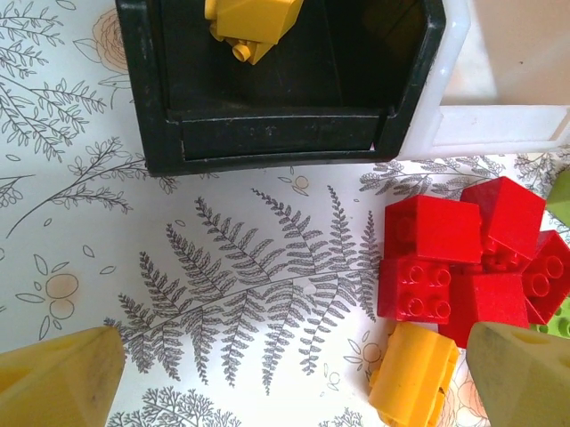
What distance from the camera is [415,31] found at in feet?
0.466

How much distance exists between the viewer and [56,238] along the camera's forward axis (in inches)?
6.15

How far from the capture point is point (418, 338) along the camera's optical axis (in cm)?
16.6

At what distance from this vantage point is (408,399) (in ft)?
0.515

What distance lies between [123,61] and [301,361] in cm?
18.0

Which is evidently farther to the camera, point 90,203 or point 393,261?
point 393,261

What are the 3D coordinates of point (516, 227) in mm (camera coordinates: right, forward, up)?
(124, 187, -7)

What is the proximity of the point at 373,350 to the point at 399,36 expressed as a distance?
0.156 meters

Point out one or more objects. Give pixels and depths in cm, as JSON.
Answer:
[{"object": "black bin", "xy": [267, 133], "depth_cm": 14.9}]

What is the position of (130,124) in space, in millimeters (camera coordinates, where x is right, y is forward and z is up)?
(-79, 174, 45)

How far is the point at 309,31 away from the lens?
20.8 cm

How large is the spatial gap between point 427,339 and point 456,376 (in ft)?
0.183

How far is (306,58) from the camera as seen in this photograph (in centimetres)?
20.4

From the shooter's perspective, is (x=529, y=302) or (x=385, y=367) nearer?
(x=385, y=367)

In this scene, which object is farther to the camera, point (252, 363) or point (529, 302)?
point (529, 302)

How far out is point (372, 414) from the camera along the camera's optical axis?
18.0 cm

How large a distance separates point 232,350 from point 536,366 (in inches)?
5.11

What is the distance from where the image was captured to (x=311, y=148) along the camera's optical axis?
0.159 m
